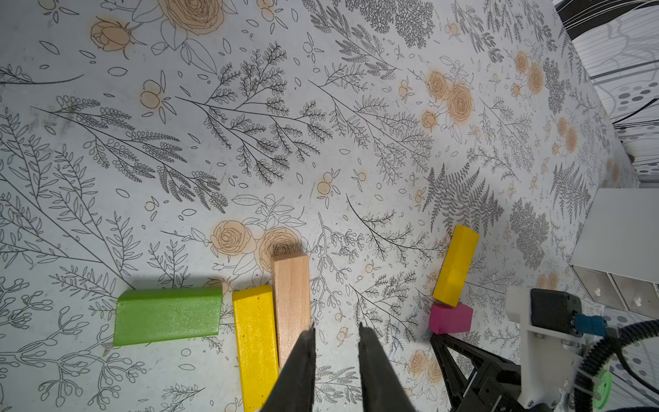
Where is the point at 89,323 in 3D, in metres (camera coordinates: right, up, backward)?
(-0.162, -0.072, -0.154)

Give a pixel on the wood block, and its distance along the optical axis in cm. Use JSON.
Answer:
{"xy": [292, 300], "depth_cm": 19.7}

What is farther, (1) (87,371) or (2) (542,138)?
(2) (542,138)

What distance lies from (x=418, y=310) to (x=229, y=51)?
0.309 metres

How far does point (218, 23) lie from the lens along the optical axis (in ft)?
0.556

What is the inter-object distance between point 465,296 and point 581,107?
39.7 centimetres

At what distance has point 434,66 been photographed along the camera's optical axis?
0.853 ft

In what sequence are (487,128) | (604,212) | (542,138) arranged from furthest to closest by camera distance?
(604,212), (542,138), (487,128)

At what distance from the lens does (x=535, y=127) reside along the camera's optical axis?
35.8 centimetres

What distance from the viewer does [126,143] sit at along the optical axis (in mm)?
153

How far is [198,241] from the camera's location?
177 mm

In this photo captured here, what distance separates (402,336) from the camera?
273 millimetres

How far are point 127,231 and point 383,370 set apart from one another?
7.12 inches

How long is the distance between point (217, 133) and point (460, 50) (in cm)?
28.6

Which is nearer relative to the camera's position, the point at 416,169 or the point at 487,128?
the point at 416,169

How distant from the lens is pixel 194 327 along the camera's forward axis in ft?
0.549

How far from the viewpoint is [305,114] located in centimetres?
20.3

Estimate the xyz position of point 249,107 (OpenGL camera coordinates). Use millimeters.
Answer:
(-66, 74, -183)
